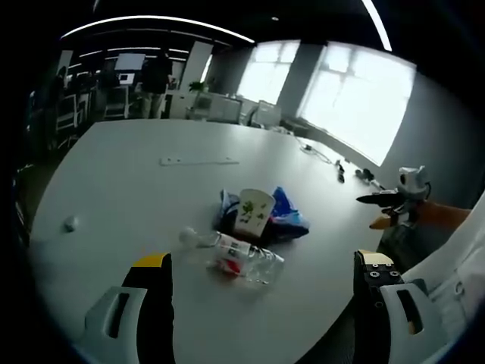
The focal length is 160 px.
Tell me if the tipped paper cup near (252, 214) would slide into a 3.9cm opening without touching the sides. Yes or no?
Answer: No.
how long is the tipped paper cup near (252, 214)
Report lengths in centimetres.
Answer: 9cm.
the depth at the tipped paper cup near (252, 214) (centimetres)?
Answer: 29cm.
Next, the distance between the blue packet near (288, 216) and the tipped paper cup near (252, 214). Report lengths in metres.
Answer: 0.09m.
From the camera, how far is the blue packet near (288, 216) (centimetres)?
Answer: 34cm.
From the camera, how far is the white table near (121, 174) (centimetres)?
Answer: 33cm.
